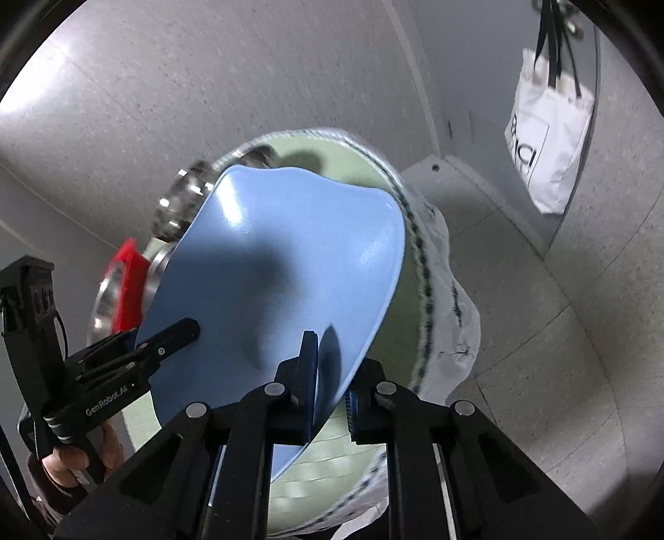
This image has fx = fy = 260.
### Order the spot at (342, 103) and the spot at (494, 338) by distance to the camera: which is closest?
The spot at (494, 338) is closest.

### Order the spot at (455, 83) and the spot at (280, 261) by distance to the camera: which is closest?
The spot at (280, 261) is closest.

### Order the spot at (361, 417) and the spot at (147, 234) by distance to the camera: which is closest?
The spot at (361, 417) is closest.

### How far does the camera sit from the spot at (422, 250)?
Approximately 18.8cm.

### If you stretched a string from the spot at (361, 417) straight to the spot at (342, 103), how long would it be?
~128.8cm

